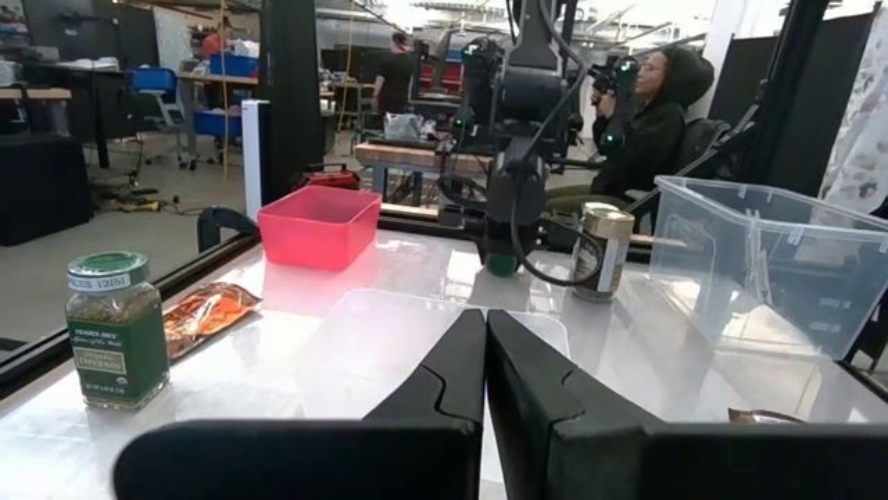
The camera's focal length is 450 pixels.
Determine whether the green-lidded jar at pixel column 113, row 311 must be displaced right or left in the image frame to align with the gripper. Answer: right
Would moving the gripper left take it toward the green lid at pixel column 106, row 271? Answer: yes
